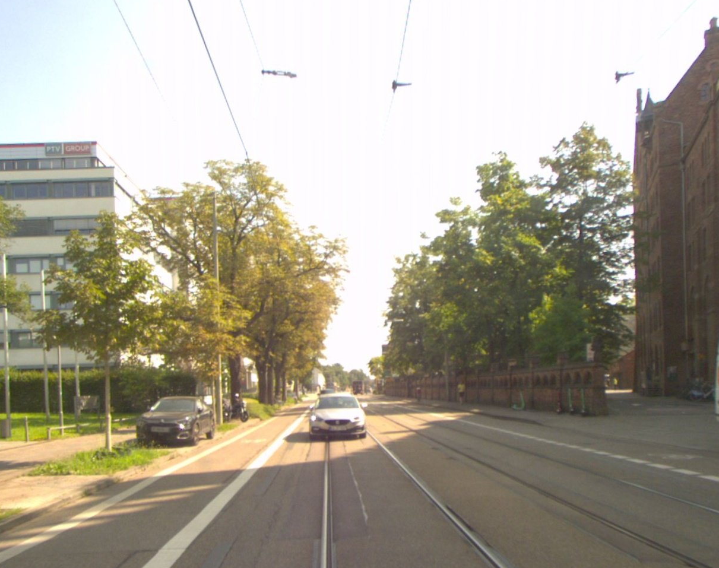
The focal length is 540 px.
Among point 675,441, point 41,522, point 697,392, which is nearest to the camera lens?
point 41,522

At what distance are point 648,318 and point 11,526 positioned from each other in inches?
2344

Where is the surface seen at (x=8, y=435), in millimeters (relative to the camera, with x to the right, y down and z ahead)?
(-11781, 4993, 16806)

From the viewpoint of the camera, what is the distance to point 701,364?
41.4 meters

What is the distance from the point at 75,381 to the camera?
1456 inches

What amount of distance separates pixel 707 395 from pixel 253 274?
27.4 m

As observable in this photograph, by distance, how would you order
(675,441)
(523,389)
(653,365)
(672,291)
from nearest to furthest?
(675,441) → (523,389) → (672,291) → (653,365)

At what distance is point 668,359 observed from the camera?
154 feet

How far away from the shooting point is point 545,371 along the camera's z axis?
27.5 m

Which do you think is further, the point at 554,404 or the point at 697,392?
the point at 697,392

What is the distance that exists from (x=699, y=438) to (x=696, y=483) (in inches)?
301

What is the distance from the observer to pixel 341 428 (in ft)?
50.6

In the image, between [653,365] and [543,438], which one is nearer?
[543,438]

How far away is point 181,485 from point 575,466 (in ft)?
24.9

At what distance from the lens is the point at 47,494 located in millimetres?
8470

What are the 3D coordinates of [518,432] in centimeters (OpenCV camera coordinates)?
(532, 504, 1797)

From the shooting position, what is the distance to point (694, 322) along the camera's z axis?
45.8 meters

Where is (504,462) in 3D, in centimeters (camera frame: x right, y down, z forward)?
(304, 376, 1105)

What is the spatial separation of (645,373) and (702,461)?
4491cm

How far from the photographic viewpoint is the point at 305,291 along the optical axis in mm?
36727

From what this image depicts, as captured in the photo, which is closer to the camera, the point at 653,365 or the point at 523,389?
the point at 523,389

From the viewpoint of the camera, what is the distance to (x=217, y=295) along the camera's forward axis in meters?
21.7

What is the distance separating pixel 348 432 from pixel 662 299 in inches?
1671
